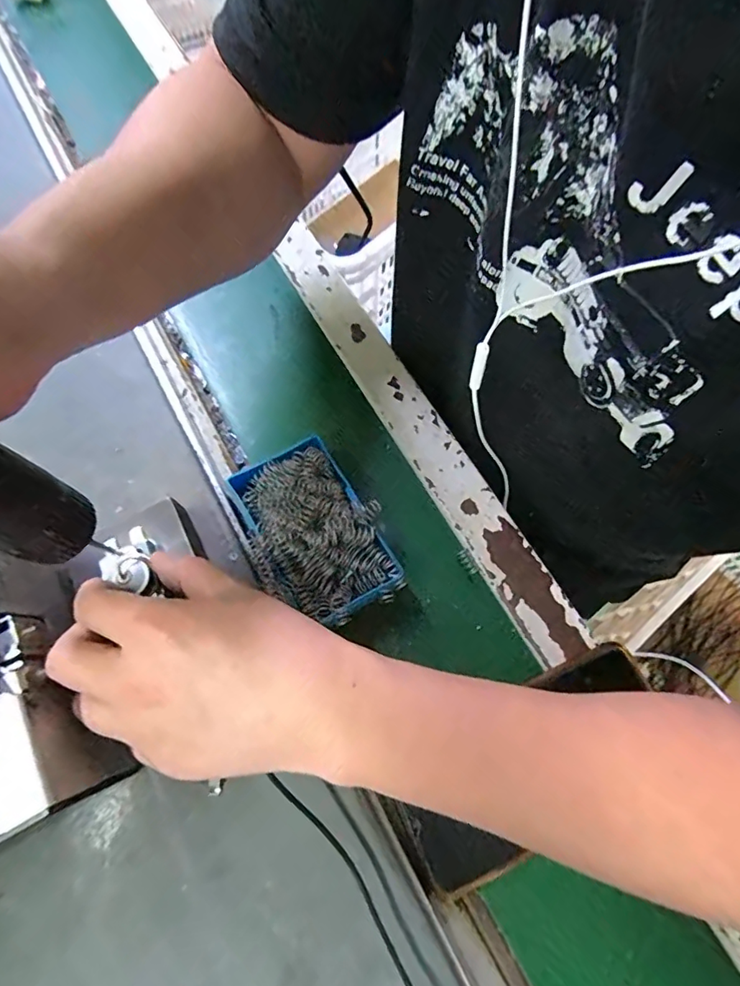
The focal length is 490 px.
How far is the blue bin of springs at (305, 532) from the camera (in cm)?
32.1
